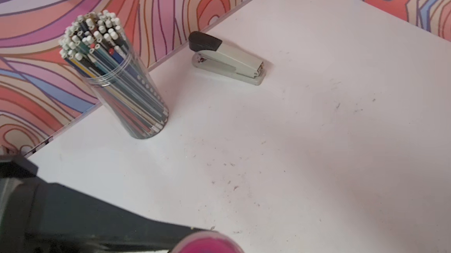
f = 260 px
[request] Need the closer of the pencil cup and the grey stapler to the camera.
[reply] pencil cup
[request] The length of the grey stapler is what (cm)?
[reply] 14.3
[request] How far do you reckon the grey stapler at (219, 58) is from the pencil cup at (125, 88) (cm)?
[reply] 18.0
